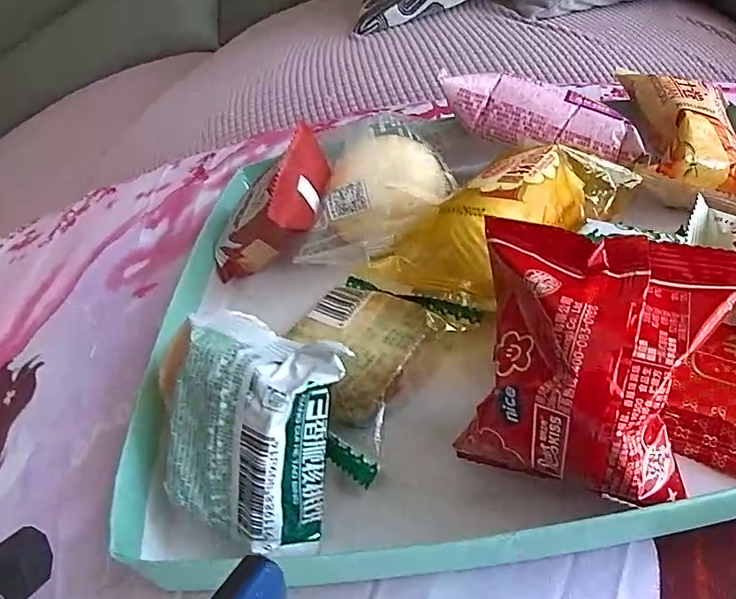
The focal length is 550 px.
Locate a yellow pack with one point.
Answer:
(496,218)

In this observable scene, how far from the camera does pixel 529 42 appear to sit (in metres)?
0.42

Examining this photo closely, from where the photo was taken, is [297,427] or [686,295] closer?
[686,295]

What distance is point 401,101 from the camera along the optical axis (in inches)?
16.18

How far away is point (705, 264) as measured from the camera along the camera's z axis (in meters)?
0.12

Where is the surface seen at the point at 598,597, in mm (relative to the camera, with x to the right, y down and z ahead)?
(62, 83, 124)

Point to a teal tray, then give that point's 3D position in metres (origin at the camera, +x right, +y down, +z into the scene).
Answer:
(585, 545), at (0.056, 0.065, 0.125)

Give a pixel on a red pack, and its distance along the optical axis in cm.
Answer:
(585, 360), 11.5 cm

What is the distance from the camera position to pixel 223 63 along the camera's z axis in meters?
0.65

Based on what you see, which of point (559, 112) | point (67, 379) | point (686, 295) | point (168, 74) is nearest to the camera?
point (686, 295)

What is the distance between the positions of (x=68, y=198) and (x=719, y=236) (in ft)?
2.12

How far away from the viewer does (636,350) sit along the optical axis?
11.2cm

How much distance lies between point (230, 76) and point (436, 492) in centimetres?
53.7

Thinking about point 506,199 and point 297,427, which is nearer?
point 297,427

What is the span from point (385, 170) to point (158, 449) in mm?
148

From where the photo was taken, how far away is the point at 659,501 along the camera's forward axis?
121mm

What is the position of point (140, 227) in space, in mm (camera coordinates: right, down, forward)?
(-165, -56, 366)

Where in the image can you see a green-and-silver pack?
(245, 432)

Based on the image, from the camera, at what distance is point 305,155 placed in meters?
0.24

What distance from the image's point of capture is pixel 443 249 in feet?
0.62

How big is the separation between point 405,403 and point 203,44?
98.8 centimetres
